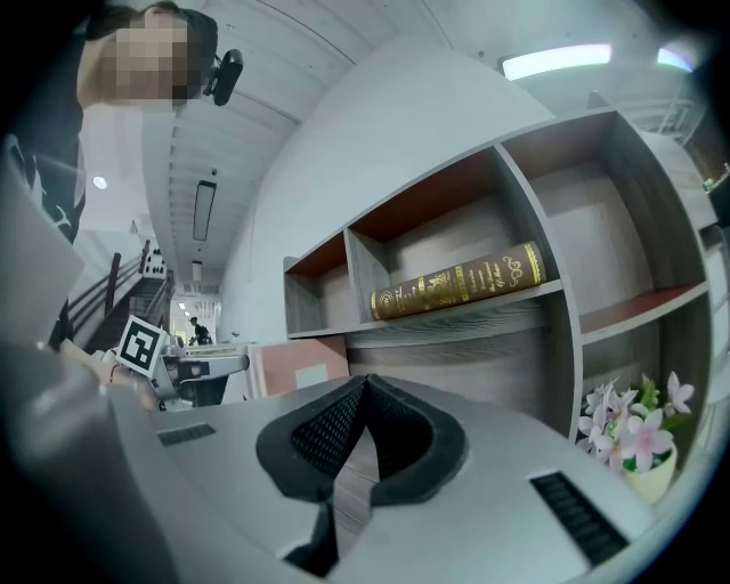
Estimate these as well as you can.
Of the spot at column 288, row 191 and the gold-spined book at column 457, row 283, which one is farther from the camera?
spot at column 288, row 191

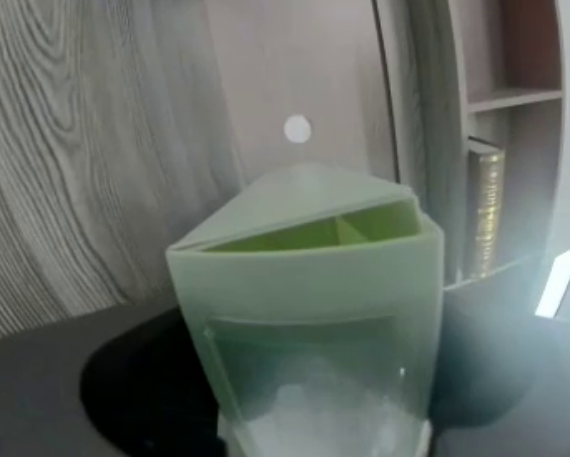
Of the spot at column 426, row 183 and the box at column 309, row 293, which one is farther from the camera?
spot at column 426, row 183

